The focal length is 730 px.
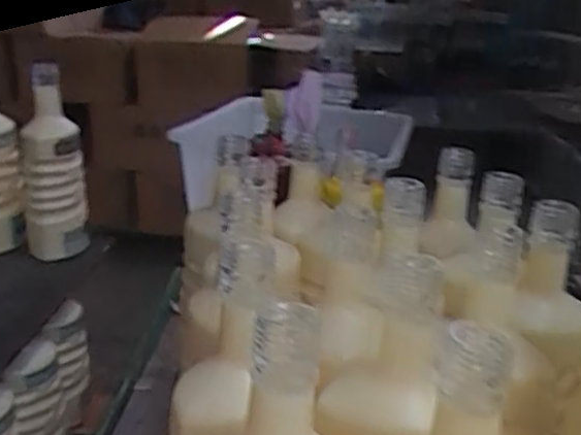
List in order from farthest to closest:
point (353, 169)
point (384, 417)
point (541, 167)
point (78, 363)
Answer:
point (541, 167)
point (78, 363)
point (353, 169)
point (384, 417)

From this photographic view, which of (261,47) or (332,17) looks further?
(332,17)

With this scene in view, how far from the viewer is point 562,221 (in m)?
0.522

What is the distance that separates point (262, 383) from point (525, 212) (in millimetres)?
328

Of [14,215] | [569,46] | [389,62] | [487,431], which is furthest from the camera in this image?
[389,62]

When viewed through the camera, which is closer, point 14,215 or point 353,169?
point 353,169

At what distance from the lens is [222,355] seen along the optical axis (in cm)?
39.6

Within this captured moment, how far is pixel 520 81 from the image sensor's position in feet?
4.511

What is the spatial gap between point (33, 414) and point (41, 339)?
9.3 cm

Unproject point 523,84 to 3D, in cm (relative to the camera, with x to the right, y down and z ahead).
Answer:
(45.1, -25.9, 139.5)

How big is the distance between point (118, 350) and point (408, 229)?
1104 millimetres

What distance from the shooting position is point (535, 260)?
0.538 m

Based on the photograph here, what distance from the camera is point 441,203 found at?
2.244 ft

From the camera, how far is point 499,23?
1.177 metres

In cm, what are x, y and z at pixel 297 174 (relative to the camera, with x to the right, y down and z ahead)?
(0.7, -3.9, 66.3)

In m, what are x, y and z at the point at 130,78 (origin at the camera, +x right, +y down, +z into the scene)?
(-0.420, -0.364, 1.913)

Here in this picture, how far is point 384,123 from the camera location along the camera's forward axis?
44.68 inches

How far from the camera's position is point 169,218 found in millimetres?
1902

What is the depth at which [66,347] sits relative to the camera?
972 millimetres

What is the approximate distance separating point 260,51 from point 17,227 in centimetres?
71.3

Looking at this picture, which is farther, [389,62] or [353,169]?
[389,62]

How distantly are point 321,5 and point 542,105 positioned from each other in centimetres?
77.6

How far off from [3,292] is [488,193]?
1.920ft
